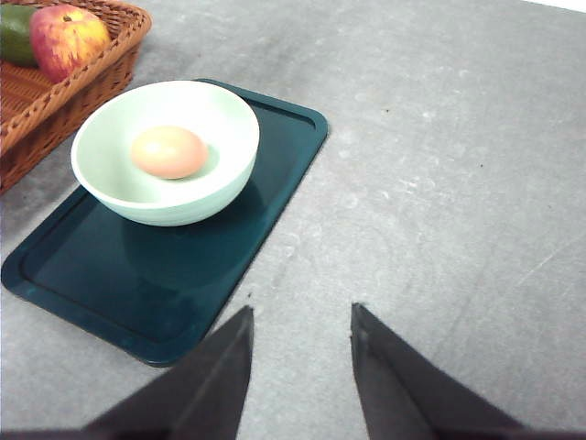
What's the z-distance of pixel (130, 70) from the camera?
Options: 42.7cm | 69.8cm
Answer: 42.7cm
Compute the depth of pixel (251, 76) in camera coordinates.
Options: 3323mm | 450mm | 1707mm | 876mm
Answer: 450mm
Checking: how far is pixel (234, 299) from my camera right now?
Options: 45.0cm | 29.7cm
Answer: 29.7cm
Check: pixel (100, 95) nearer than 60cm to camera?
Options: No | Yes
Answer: Yes
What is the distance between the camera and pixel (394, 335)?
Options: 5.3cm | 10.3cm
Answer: 10.3cm
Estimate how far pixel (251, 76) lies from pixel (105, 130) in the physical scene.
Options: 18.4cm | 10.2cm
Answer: 18.4cm
